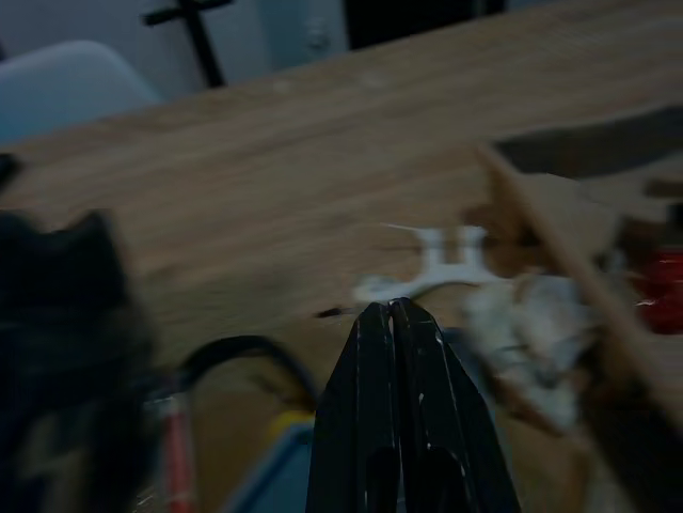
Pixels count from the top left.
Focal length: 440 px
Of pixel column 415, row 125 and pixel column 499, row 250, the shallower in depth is pixel column 499, row 250.
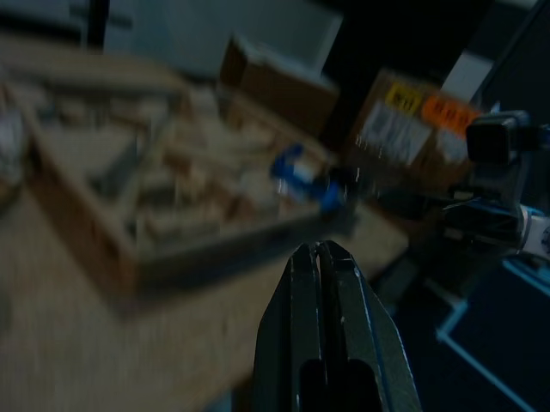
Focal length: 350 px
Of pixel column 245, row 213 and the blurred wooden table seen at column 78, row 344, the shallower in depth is the blurred wooden table seen at column 78, row 344.
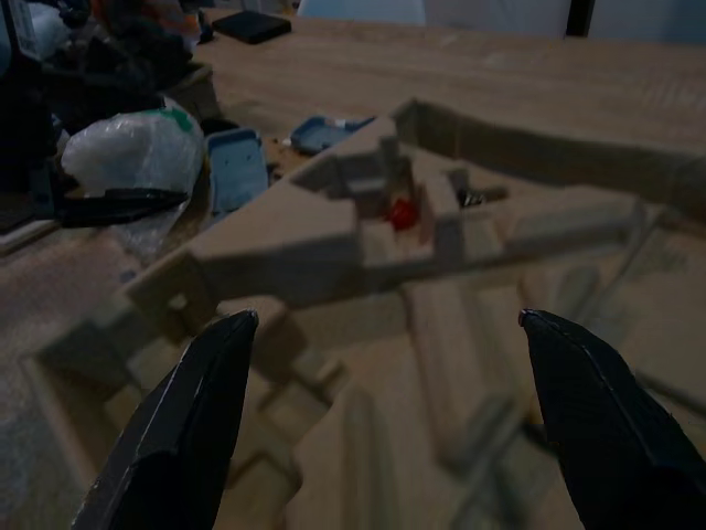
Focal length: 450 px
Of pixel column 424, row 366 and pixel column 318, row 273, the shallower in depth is pixel column 424, row 366.
